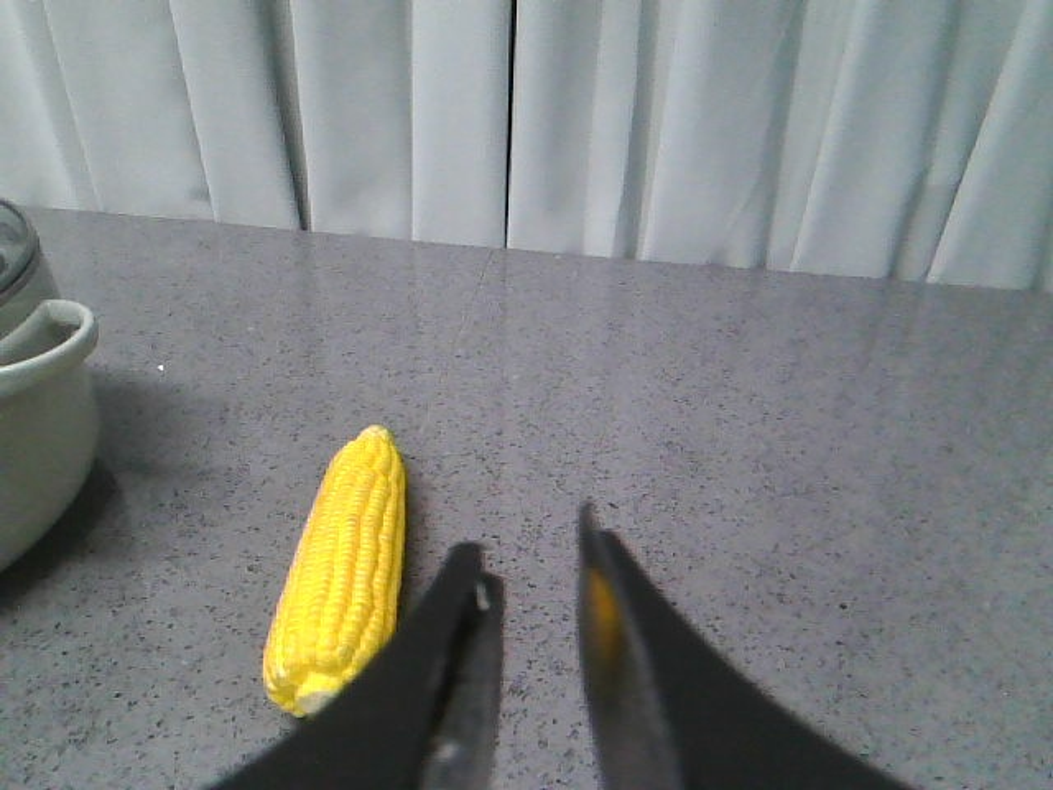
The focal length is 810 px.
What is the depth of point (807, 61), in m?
0.667
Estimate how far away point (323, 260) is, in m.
0.728
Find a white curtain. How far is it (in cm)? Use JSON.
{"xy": [527, 116], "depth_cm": 70.4}
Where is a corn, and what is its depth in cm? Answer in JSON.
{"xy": [343, 568], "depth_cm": 34.4}
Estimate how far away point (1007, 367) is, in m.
0.621
